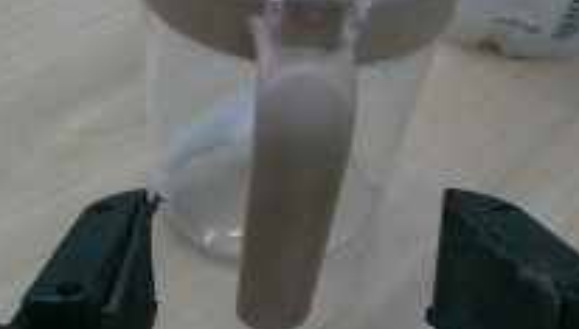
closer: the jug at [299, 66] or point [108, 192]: jug at [299, 66]
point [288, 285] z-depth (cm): 13.1
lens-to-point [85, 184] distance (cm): 20.1
